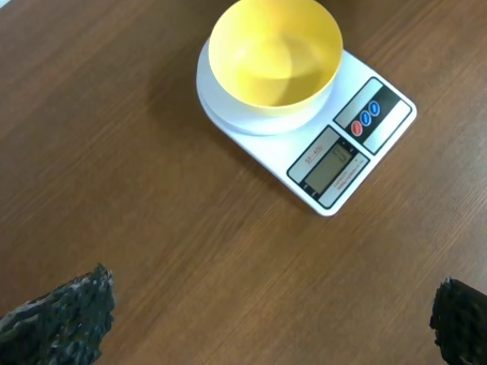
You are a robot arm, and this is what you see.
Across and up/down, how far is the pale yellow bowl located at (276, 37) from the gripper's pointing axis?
Move the gripper 0.2 centimeters left and 4.0 centimeters up.
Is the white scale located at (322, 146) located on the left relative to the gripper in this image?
no
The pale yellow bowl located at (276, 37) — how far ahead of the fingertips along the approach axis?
Approximately 31.1 centimeters.
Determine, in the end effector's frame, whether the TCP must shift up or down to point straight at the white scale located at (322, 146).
To aim directly at the white scale located at (322, 146), the end effector must shift, in its own frame, down.
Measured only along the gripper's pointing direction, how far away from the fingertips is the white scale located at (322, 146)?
It's 25.4 centimeters.
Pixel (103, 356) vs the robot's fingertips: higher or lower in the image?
In the image, pixel (103, 356) appears lower than the robot's fingertips.
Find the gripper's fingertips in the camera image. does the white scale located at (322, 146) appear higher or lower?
In the camera image, the white scale located at (322, 146) appears higher than the gripper's fingertips.
